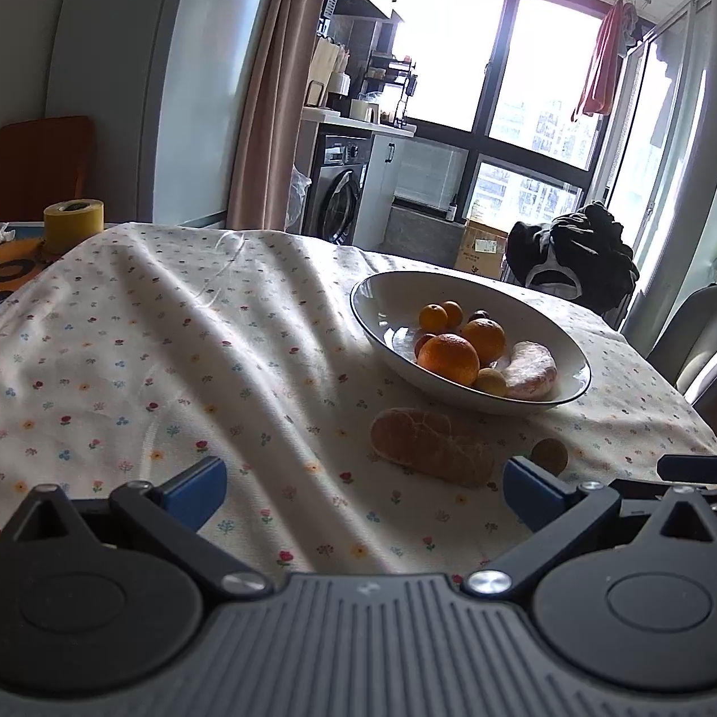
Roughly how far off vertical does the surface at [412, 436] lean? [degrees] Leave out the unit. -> 53
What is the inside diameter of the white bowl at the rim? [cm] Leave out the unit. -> 19.7
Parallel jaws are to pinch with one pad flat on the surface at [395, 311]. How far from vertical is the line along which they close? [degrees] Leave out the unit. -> 36
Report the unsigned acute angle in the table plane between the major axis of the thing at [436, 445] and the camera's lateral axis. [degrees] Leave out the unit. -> 16
